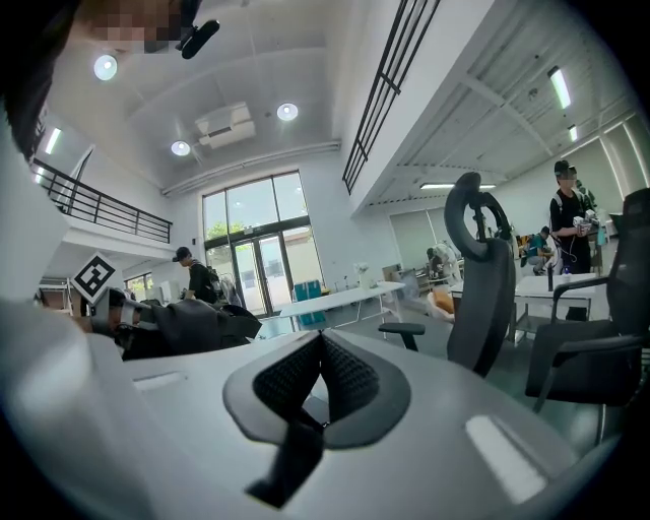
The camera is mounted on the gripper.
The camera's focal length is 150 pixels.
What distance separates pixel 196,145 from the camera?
about 299.9 cm
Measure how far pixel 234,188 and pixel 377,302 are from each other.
about 546.2 cm
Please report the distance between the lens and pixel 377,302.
about 352.1 cm
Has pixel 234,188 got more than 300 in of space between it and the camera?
no
